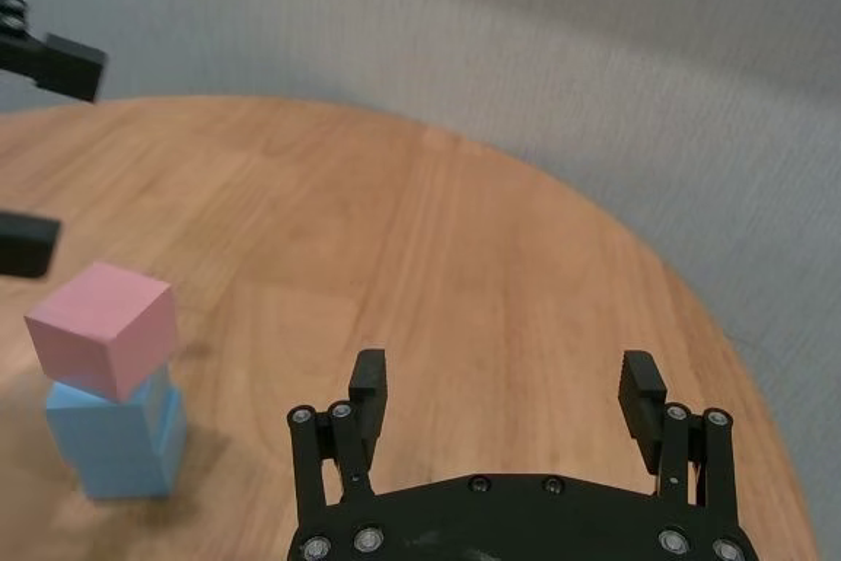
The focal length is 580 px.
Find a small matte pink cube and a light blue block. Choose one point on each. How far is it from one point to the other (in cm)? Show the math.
Small matte pink cube: at (102, 331), depth ≈ 17.7 cm
Light blue block: at (95, 429), depth ≈ 19.6 cm
Difference across the image ≈ 4.0 cm
Depth difference = 19.6 - 17.7 = 1.9 cm
Total distance = √(difference across the image² + depth difference²) = √(4.0² + 1.9²) = 4.4 cm
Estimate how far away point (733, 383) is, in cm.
32.5
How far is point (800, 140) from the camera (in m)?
0.428
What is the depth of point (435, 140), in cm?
50.9
